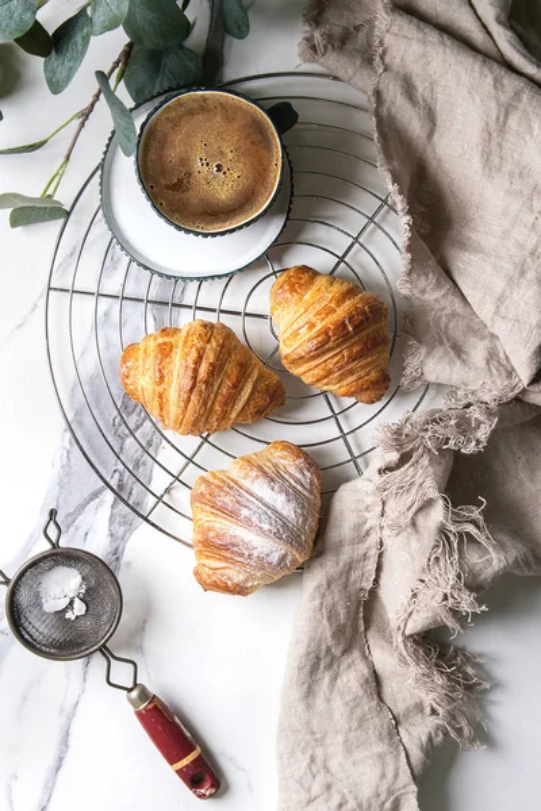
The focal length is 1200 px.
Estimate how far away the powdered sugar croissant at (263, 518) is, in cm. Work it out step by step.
Opposite edges: (252, 453), (252, 593)
Real size ≈ 8.4 cm
Size in pixels = 593 − 453 = 140 px
Distance from the camera = focal length × real size ÷ size in pixels = 1200 × 8.4 ÷ 140 = 72.0 cm
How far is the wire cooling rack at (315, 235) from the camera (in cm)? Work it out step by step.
Opposite edges: (228, 82), (345, 482)
Real size ≈ 26.2 cm
Size in pixels = √((345 − 228)² + (482 − 82)²) = 417 px
Distance from the camera = focal length × real size ÷ size in pixels = 1200 × 26.2 ÷ 417 = 75.4 cm
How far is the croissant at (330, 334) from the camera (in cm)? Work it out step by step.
Opposite edges: (329, 275), (330, 393)
Real size ≈ 7.0 cm
Size in pixels = √((330 − 329)² + (393 − 275)²) = 118 px
Distance from the camera = focal length × real size ÷ size in pixels = 1200 × 7.0 ÷ 118 = 71.2 cm
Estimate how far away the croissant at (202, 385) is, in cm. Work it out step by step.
Opposite edges: (121, 380), (281, 380)
Real size ≈ 9.5 cm
Size in pixels = 281 − 121 = 160 px
Distance from the camera = focal length × real size ÷ size in pixels = 1200 × 9.5 ÷ 160 = 71.2 cm
